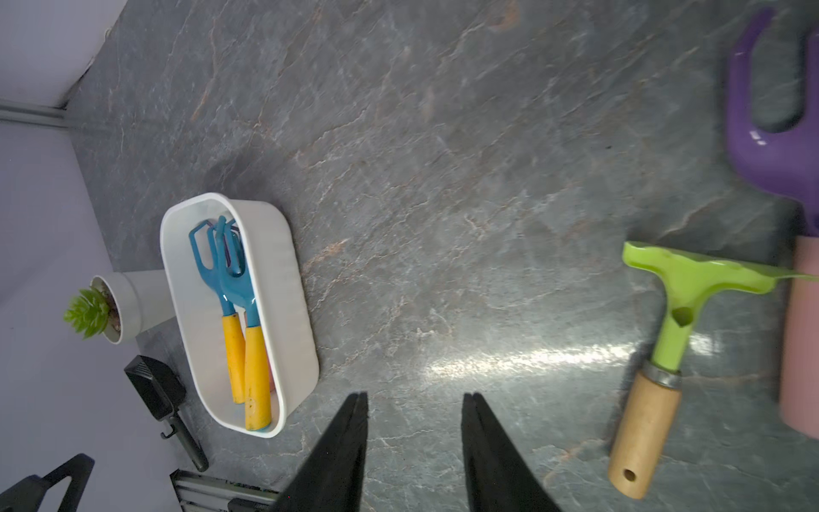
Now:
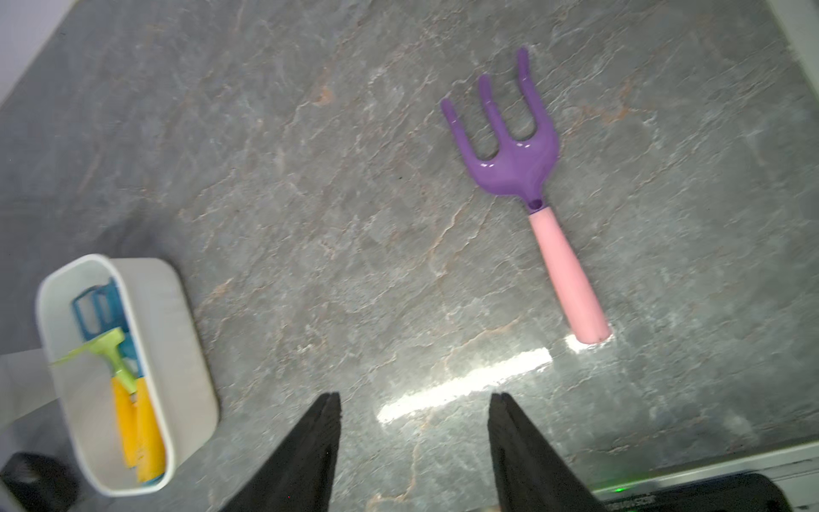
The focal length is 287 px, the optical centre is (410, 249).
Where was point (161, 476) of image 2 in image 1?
[270, 427]
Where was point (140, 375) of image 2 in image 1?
[254, 324]
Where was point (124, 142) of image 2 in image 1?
[240, 66]
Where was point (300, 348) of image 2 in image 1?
[419, 332]
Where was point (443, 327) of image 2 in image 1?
[627, 355]
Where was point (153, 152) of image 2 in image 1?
[271, 81]
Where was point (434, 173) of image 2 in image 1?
[670, 145]
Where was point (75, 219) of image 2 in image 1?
[188, 148]
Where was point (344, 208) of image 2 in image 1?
[509, 178]
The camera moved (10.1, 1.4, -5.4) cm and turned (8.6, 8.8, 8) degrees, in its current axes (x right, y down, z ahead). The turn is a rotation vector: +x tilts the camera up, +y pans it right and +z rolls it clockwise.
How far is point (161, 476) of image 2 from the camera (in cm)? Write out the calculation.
In image 1: (270, 427)
Lens distortion: small, but non-square pixels can throw off triangulation
Estimated depth: about 30.8 cm
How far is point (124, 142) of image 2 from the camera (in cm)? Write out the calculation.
In image 1: (240, 66)
Lens distortion: small, but non-square pixels can throw off triangulation
Estimated depth: about 35.5 cm
